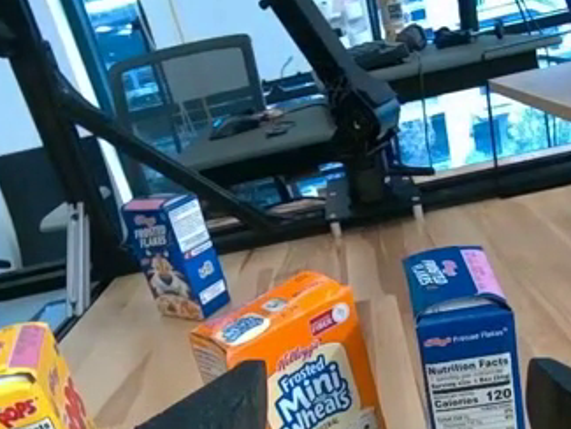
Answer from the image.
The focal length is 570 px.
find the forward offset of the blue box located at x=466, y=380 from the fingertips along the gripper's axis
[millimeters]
About 120 mm
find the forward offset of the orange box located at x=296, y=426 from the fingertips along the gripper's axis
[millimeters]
About 137 mm
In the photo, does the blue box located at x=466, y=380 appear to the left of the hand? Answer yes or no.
No
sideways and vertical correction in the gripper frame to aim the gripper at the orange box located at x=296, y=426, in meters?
0.038 m to the left, then 0.104 m down
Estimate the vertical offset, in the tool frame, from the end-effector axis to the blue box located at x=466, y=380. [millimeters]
69 mm down
